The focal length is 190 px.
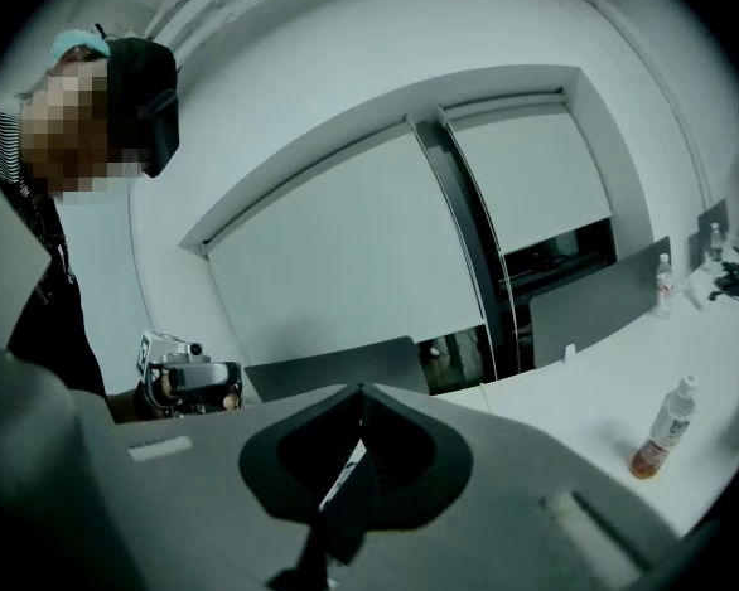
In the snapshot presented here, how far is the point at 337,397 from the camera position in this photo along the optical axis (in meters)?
0.083

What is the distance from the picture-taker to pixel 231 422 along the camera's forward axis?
55 mm

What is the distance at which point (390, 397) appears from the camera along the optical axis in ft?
0.277

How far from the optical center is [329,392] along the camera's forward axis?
88 millimetres

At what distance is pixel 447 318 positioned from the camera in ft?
1.950

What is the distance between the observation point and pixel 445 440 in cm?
5.5
